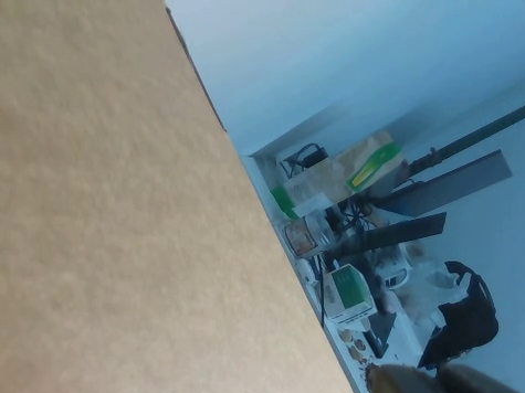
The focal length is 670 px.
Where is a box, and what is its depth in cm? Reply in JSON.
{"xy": [355, 170], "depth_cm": 116.8}
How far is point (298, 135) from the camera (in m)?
1.20
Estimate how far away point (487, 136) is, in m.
1.82
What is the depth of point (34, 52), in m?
0.15
